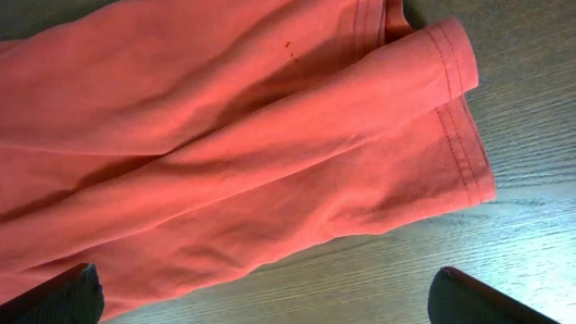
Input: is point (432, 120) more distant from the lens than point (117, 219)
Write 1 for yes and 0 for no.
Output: 0
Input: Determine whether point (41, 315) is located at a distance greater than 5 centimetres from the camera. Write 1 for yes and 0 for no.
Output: 1
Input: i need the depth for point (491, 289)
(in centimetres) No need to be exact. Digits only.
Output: 8
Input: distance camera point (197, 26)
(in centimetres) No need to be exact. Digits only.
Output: 24
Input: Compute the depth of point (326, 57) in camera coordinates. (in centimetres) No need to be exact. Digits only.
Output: 23
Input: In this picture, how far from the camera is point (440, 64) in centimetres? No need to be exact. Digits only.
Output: 20
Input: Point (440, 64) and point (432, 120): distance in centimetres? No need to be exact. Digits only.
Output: 5
